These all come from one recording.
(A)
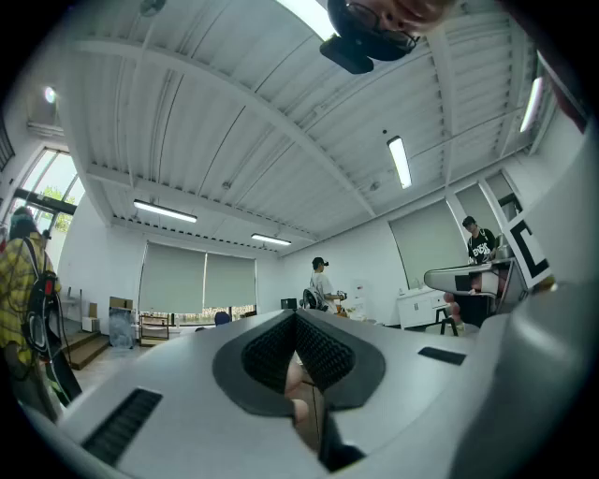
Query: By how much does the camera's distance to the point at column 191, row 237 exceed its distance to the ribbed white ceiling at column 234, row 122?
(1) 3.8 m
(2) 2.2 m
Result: (2) 2.2 m
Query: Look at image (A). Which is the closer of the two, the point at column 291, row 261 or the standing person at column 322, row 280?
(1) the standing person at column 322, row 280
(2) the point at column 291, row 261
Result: (1) the standing person at column 322, row 280
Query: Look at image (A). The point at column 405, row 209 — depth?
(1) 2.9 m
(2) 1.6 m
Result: (1) 2.9 m
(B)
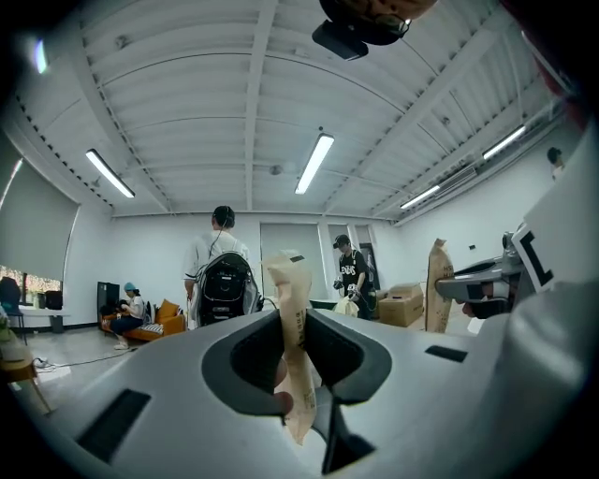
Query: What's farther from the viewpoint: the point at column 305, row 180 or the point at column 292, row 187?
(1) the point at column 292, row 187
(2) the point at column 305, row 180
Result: (1) the point at column 292, row 187
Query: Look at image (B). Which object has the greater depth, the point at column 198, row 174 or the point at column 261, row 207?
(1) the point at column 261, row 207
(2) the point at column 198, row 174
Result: (1) the point at column 261, row 207
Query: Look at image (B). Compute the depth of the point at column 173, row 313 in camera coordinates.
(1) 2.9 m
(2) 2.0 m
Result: (2) 2.0 m
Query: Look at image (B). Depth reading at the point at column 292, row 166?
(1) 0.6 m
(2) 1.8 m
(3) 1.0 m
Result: (2) 1.8 m
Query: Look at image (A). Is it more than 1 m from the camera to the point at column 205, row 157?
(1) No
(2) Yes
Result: (2) Yes
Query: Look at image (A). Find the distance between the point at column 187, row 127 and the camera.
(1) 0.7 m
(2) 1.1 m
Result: (2) 1.1 m
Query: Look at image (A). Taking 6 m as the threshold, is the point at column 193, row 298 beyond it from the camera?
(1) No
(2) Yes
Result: (1) No
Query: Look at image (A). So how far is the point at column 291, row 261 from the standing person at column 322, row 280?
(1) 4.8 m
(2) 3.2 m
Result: (2) 3.2 m
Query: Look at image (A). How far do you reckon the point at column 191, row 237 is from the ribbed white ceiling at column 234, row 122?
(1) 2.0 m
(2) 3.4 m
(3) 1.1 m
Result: (2) 3.4 m
